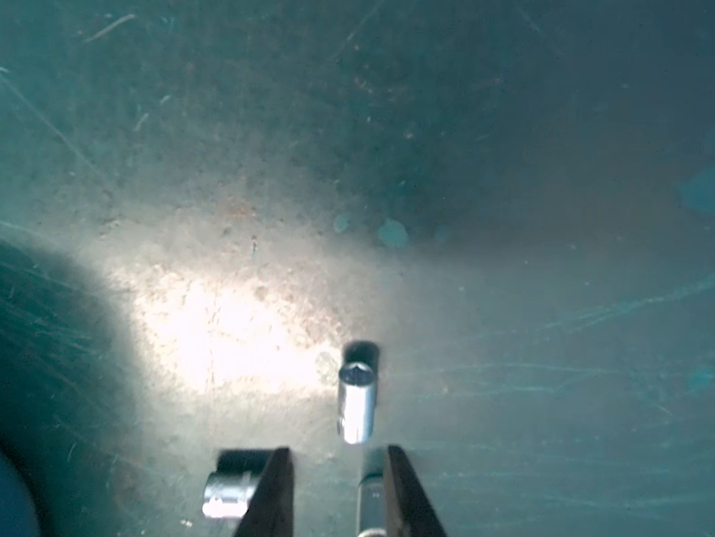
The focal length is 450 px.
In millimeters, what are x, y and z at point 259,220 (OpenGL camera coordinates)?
(-28, 13, -127)

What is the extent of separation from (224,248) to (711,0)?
0.134 metres

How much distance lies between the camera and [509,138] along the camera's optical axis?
0.391 feet

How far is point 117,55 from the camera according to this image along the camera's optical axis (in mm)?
112

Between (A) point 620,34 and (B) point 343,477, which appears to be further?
(B) point 343,477

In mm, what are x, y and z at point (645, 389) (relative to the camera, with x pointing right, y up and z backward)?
(85, -33, -145)

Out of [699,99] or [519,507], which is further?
[519,507]

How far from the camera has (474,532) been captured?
0.166 metres

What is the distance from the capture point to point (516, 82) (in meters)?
0.114

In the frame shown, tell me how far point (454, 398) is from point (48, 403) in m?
0.136

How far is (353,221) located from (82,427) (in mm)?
116

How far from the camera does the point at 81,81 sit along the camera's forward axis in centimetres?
11.4

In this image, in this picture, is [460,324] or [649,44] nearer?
[649,44]

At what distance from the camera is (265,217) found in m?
0.127

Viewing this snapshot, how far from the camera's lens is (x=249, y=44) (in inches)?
4.37

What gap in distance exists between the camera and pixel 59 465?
0.160 m

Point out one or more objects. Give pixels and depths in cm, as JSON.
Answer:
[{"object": "socket", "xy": [371, 510], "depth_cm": 14.8}]

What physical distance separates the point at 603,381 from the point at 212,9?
147 mm
